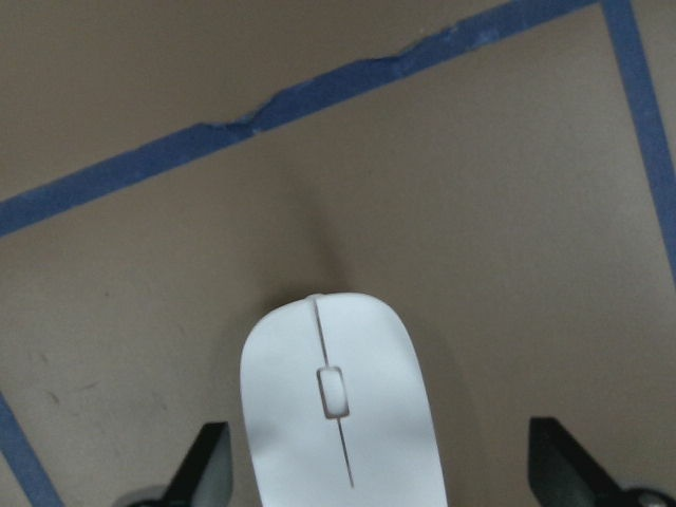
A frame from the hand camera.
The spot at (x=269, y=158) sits 0.16 meters from the camera.
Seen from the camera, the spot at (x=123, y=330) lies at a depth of 0.16 meters.
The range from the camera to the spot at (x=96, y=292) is 0.16 meters.
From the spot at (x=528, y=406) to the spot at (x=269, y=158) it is 0.13 meters.
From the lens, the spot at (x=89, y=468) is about 0.17 meters away.
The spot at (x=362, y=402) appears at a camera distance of 0.15 meters.
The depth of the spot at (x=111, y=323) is 0.16 meters.
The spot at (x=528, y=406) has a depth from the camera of 0.18 meters.
